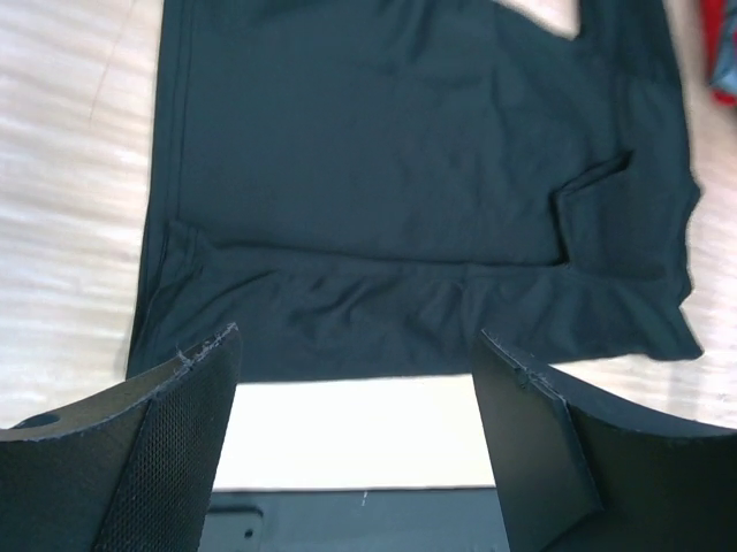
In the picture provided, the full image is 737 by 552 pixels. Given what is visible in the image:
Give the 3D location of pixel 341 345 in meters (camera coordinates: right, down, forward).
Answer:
(-0.022, 0.053, 0.358)

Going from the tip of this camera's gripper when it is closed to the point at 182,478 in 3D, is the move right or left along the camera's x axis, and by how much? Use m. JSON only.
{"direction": "left", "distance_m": 0.037}

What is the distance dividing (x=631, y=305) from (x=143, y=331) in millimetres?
490

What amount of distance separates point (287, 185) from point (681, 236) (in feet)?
1.587

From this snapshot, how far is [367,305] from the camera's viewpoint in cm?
36.6

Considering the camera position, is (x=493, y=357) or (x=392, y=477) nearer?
(x=493, y=357)

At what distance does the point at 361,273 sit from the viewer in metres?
0.361

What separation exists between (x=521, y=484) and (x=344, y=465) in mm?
287

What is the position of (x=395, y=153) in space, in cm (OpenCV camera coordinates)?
(2.1, -10.3, 37.2)

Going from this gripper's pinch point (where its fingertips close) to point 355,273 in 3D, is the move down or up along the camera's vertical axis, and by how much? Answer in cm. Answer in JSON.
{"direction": "up", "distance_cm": 2.3}

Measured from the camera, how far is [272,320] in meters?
0.333

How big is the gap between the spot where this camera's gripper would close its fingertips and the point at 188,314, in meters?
0.197

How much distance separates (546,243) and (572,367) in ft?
0.448

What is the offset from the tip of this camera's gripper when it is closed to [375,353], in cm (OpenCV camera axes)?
(0.9, 4.3, 22.2)

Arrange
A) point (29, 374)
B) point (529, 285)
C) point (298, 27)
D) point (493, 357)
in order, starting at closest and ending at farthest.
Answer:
1. point (493, 357)
2. point (29, 374)
3. point (298, 27)
4. point (529, 285)

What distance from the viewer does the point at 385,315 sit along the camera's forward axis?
373 mm

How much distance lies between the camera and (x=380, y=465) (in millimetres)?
379

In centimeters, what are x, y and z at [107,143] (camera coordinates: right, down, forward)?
(-16.6, -8.6, 28.4)

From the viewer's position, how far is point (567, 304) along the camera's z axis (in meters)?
0.461

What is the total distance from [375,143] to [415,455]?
0.268m

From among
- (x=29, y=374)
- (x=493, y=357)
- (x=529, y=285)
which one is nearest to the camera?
(x=493, y=357)

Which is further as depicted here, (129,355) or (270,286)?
(270,286)

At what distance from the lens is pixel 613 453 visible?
0.219 feet

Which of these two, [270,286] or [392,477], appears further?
[392,477]

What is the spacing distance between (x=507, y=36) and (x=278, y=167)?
257 mm

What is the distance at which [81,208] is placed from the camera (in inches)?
10.99

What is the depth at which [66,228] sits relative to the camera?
27.6cm
